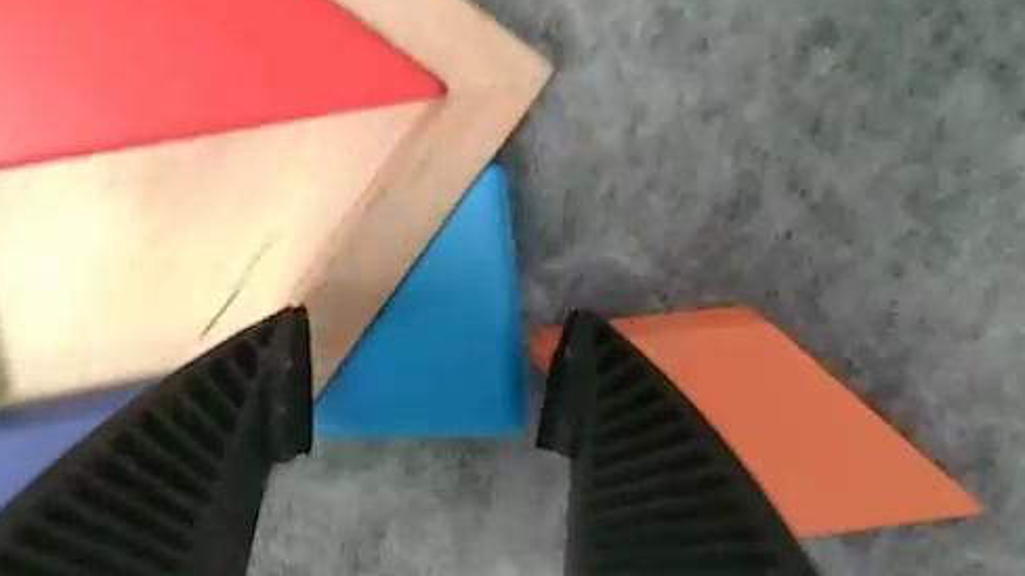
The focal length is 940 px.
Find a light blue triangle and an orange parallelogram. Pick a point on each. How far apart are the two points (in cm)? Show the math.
Light blue triangle: pixel (435, 324), depth ≈ 13.1 cm
Orange parallelogram: pixel (759, 410), depth ≈ 13.5 cm
Gap in the image plane ≈ 4.8 cm
Depth gap = 13.5 - 13.1 = 0.4 cm
Distance = √(gap in the image plane² + depth gap²) = √(4.8² + 0.4²) = 4.8 cm
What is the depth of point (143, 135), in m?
0.122
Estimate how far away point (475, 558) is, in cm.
14.4
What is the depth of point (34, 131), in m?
0.120
